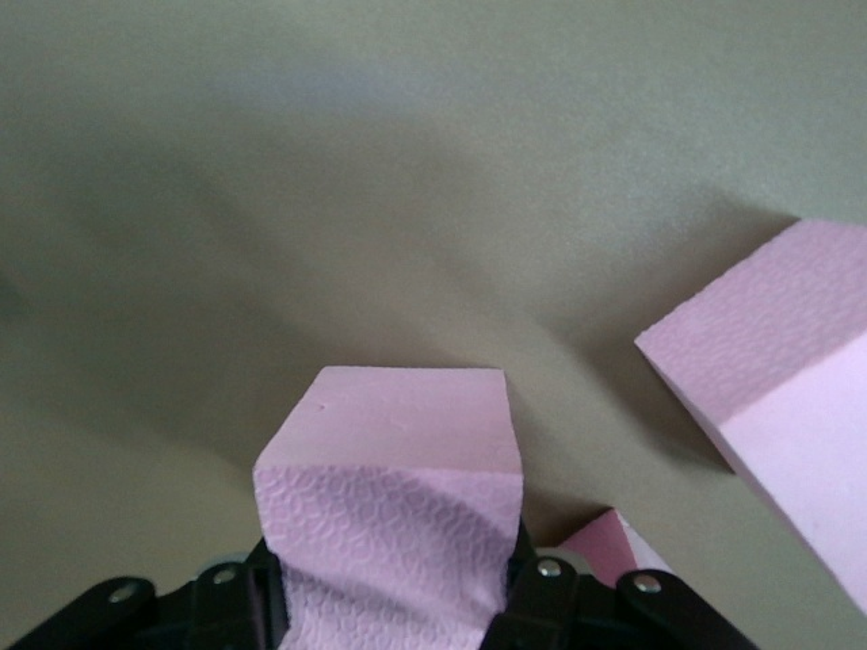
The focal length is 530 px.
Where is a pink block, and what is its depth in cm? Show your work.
Location: (386, 480)
Edges: (259, 507), (519, 507)
Size in pixels = 519 - 259 = 260 px
Actual size: about 5.8 cm
Depth = focal length * actual size / size in pixels = 530 * 5.8 / 260 = 11.8 cm
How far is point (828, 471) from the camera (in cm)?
10.7
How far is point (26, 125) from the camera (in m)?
0.159
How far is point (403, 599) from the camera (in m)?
0.122
